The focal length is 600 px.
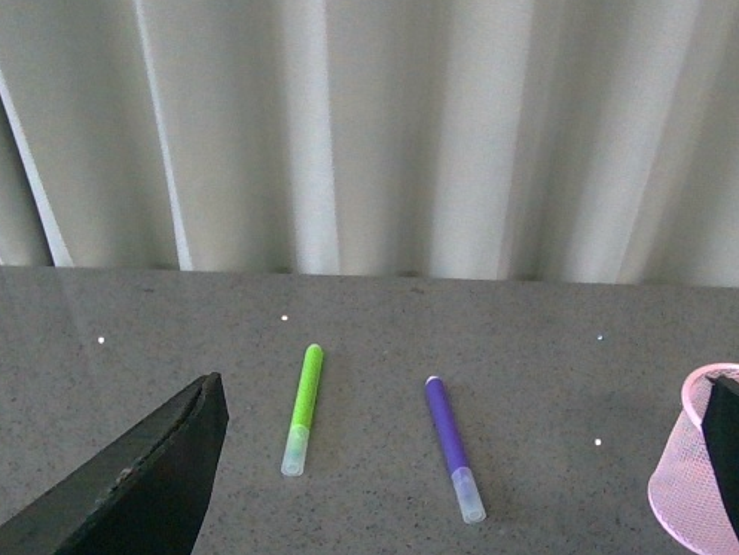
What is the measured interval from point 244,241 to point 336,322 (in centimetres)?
15.9

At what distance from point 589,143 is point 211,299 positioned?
41.9 cm

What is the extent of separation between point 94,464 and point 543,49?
0.544 m

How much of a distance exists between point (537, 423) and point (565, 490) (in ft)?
0.216

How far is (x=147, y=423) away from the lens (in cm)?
8.5

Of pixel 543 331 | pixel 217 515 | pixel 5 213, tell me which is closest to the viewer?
pixel 217 515

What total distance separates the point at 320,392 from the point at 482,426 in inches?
5.40

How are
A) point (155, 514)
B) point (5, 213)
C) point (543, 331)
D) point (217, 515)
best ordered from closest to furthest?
point (155, 514) < point (217, 515) < point (543, 331) < point (5, 213)

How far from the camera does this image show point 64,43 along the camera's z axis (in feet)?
1.802

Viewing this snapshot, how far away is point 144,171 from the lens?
641 millimetres

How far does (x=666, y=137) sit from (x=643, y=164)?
0.107 feet

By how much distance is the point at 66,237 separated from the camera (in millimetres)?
644

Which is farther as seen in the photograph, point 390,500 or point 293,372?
point 293,372

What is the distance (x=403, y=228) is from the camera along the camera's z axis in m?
0.659

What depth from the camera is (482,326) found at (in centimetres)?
58.1

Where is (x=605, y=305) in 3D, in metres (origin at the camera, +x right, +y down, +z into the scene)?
(0.250, 0.030, 0.613)

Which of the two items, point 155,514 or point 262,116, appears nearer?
point 155,514

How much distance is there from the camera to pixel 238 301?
0.617 meters

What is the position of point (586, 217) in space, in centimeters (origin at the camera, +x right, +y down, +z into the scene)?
(23.5, -6.4, 62.8)

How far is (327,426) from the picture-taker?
1.547 feet

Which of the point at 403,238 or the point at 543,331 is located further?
the point at 403,238

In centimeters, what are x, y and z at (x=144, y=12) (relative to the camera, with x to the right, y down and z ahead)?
(-18.8, -22.2, 50.6)

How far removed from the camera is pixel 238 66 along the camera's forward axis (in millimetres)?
565
